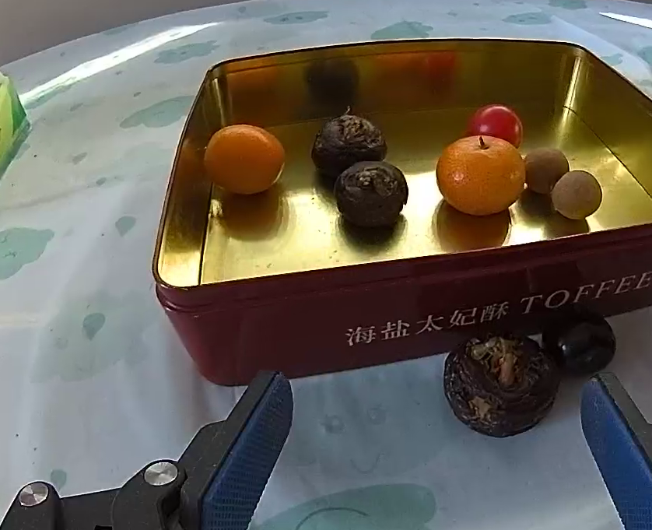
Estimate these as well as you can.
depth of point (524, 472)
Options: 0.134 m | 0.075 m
0.134 m
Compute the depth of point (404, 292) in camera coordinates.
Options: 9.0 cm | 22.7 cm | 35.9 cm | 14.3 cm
14.3 cm
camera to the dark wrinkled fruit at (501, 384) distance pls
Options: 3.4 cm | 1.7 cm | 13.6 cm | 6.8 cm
13.6 cm
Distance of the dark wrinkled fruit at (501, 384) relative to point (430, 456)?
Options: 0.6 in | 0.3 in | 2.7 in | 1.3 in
1.3 in
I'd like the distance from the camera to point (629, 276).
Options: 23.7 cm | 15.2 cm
15.2 cm
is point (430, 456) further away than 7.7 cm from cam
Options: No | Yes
Yes
